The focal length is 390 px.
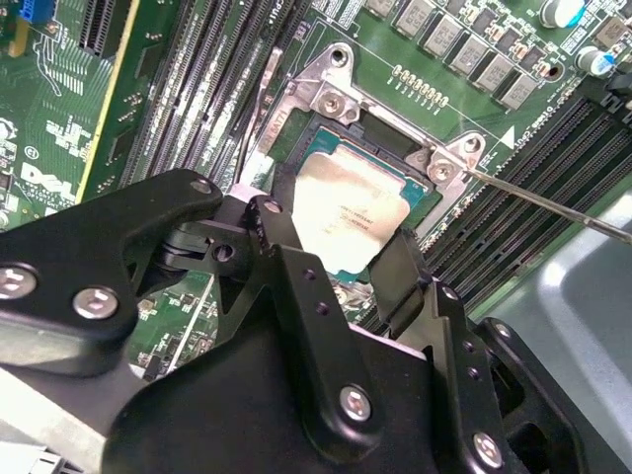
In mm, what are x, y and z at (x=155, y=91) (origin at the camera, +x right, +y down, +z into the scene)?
(-54, -49, 131)

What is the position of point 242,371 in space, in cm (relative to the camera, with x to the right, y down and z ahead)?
(-1.2, 2.4, 6.7)

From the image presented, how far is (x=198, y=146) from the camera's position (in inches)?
5.61

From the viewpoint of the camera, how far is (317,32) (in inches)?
4.81

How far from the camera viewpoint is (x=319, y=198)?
14.5cm

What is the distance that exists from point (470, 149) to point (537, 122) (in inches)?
0.93

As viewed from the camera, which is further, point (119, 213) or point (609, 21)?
point (609, 21)

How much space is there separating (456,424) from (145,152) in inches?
5.15

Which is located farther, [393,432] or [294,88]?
[294,88]

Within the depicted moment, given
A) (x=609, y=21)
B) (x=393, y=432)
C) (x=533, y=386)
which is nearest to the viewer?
(x=393, y=432)

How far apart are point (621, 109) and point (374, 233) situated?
0.089 meters

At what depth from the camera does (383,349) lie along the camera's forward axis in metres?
0.087

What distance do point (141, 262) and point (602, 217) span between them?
17.0 cm

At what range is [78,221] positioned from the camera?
0.073m

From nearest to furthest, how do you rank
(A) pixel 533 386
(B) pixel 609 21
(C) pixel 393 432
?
(C) pixel 393 432 → (A) pixel 533 386 → (B) pixel 609 21

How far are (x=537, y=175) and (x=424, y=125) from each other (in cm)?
4.9

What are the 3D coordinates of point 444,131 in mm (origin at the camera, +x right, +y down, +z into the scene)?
(46, -37, 138)

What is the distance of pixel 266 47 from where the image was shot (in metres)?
0.124

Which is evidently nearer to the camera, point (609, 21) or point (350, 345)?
point (350, 345)

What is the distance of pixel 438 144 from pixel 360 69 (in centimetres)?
3.8

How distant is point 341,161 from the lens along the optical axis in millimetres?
138

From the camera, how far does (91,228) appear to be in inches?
2.88

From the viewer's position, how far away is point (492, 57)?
0.120 meters
